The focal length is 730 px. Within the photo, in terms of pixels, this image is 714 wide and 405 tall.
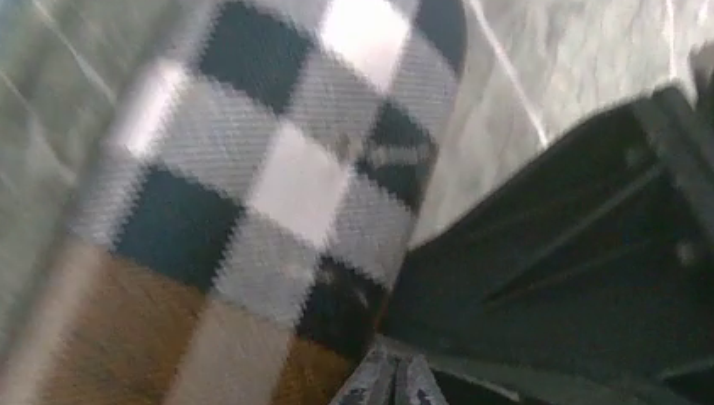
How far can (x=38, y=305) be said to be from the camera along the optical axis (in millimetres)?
120

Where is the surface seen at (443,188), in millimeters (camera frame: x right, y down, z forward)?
(24, -3, 202)

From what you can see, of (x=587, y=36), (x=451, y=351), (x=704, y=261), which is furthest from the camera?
(x=587, y=36)

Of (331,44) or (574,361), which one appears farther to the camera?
(331,44)

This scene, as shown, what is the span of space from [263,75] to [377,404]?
6.2 centimetres

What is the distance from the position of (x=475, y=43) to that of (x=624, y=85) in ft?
0.216

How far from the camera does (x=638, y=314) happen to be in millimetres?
124

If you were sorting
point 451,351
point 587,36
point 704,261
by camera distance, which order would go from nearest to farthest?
point 704,261
point 451,351
point 587,36

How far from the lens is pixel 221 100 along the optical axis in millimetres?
131

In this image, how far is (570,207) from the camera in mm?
150

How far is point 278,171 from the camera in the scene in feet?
0.442

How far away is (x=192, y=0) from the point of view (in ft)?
0.448

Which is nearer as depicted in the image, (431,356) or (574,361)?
(574,361)

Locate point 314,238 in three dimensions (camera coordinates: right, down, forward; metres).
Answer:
(-0.008, 0.007, 0.138)

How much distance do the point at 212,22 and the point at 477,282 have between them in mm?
71

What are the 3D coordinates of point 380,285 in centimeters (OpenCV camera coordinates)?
(0.5, 1.7, 14.9)

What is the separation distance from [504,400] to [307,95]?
77mm

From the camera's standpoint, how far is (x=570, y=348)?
0.126 m

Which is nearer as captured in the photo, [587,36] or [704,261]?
[704,261]

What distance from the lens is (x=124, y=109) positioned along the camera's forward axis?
13.0cm

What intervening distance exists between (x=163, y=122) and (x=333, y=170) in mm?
32

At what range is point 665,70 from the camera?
0.254 m

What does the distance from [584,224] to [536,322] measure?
21 millimetres
